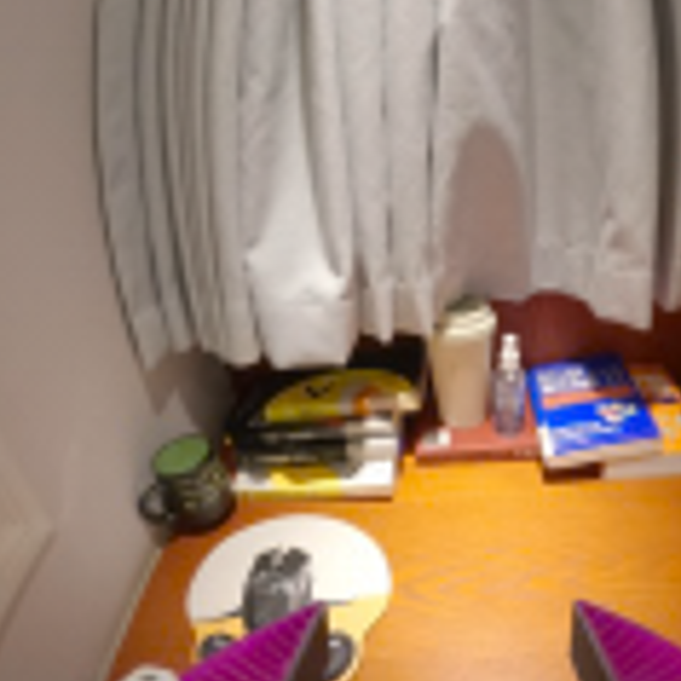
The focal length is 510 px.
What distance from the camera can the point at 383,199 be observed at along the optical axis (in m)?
0.495

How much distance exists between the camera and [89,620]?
433 mm

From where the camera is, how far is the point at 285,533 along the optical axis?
0.570 m

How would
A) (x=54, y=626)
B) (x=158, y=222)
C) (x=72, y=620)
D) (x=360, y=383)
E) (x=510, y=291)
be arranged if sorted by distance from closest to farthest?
(x=54, y=626) < (x=72, y=620) < (x=158, y=222) < (x=510, y=291) < (x=360, y=383)

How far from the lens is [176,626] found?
1.545ft

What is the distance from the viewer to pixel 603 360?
0.673 meters

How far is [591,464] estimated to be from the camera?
22.33 inches

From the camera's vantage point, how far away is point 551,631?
37.6 centimetres

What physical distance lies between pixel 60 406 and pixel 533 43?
26.97 inches

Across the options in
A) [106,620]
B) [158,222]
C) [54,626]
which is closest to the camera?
[54,626]

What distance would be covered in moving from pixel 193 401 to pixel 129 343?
16.6 centimetres

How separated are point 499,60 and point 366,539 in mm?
541

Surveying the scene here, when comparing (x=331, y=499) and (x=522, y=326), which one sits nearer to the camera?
(x=331, y=499)

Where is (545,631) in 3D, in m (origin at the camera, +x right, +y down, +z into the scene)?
(0.180, 0.265, 0.378)

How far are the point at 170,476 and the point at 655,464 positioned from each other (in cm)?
58.7

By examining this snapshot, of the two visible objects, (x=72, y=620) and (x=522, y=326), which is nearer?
(x=72, y=620)

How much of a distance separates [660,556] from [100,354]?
2.147 ft

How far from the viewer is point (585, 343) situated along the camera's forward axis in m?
0.691

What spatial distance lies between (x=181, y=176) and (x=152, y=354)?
0.219m

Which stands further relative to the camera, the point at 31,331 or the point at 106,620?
the point at 106,620

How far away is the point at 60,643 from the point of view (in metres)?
0.380

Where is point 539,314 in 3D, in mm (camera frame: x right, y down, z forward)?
(282, -43, 688)

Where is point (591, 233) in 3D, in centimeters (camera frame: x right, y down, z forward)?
(29.8, -14.0, 55.5)
